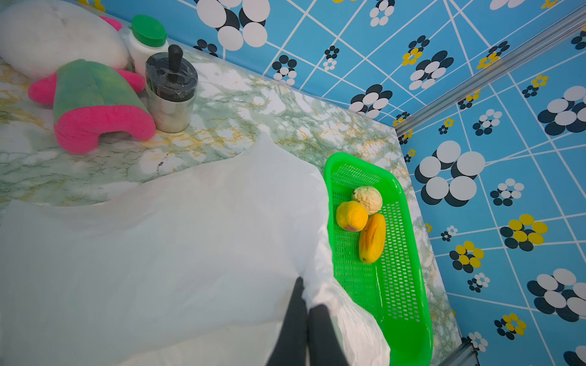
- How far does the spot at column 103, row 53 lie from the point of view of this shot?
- 28 centimetres
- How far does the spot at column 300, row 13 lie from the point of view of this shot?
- 44 centimetres
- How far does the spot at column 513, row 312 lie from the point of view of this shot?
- 56 centimetres
